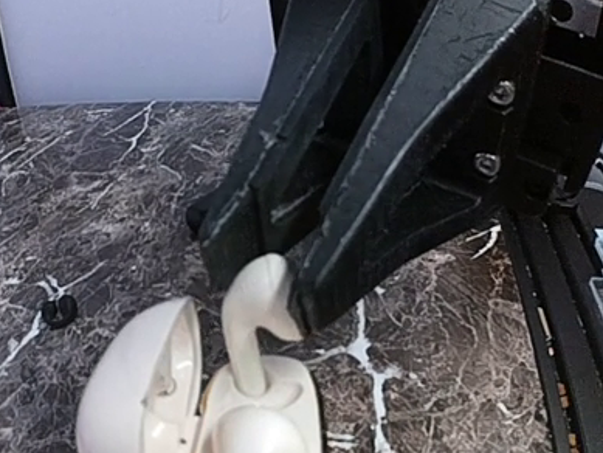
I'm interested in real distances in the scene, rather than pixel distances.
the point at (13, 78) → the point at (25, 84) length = 2.9 cm
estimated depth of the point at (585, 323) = 33.3 cm
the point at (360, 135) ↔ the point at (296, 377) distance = 4.4 cm
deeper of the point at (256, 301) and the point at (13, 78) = the point at (13, 78)
